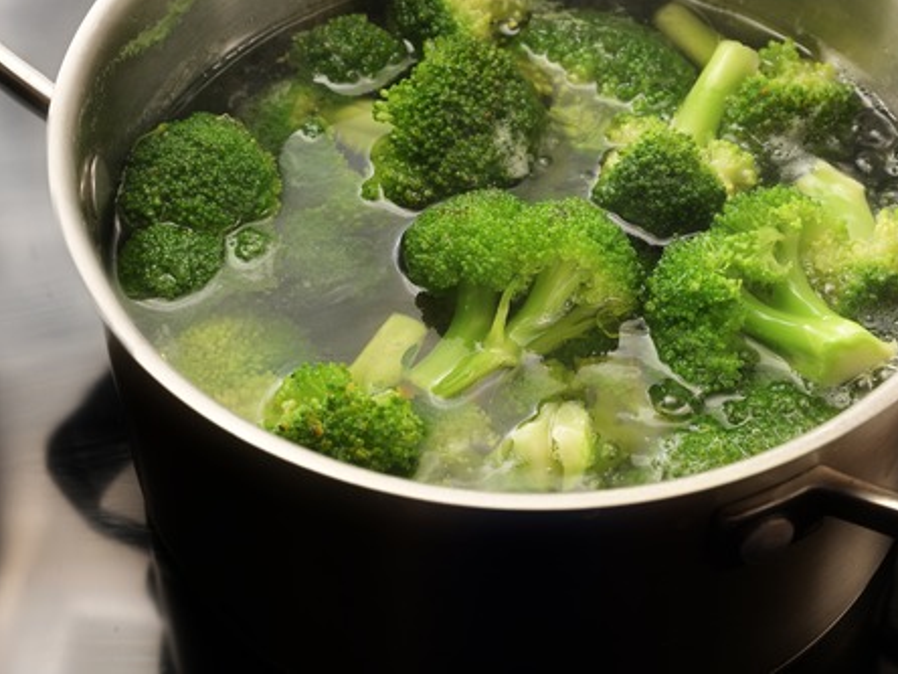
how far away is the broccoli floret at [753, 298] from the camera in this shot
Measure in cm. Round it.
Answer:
62 centimeters
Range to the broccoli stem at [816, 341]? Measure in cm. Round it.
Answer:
61 centimeters
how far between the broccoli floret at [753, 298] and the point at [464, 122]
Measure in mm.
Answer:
90 millimeters
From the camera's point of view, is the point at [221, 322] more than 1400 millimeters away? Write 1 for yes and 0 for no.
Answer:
0
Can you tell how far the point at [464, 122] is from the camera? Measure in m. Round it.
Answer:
0.65 meters
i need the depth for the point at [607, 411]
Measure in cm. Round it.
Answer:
61 centimeters
